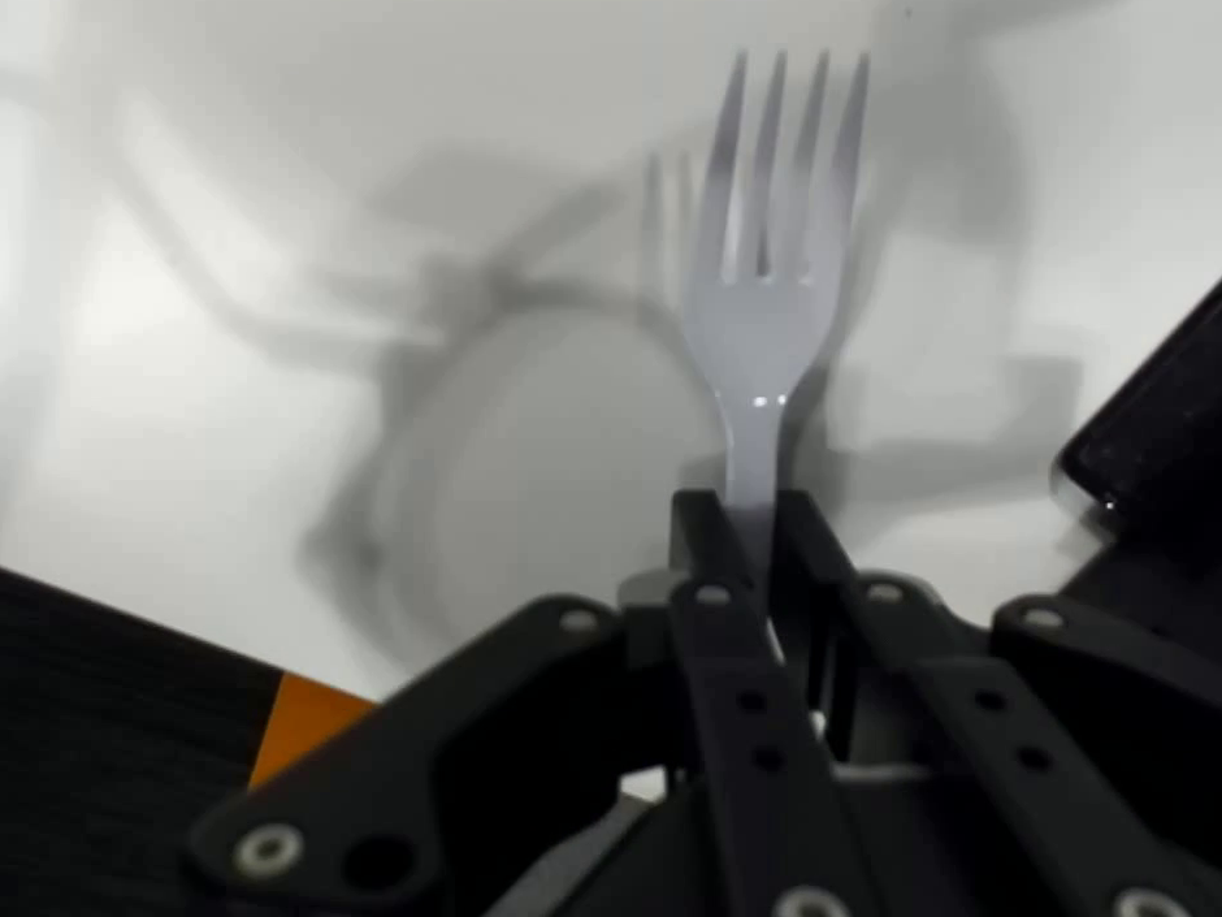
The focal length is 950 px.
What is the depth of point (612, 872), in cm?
8.5
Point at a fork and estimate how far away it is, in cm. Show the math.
Position in the image: (758, 314)
Endpoints: (683, 308), (828, 333)
Apparent size = √((828 − 683)² + (333 − 308)²) = 147 px
Real size ≈ 2.6 cm
Distance = focal length × real size / apparent size = 950 × 2.6 / 147 = 16.8 cm
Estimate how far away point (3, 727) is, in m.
0.950
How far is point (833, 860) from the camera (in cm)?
7.4
